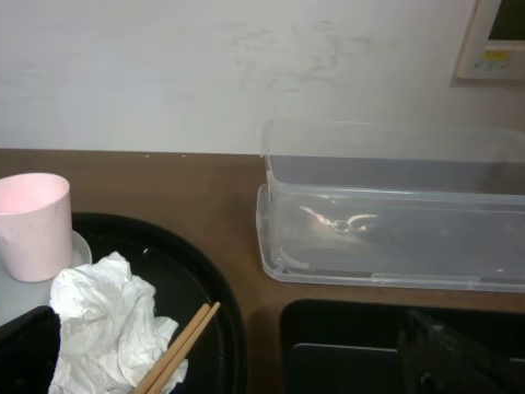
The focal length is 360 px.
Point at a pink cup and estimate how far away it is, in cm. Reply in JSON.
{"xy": [41, 240], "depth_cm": 30.5}
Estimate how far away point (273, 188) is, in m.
0.301
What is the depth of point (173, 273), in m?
0.351
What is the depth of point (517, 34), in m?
0.510
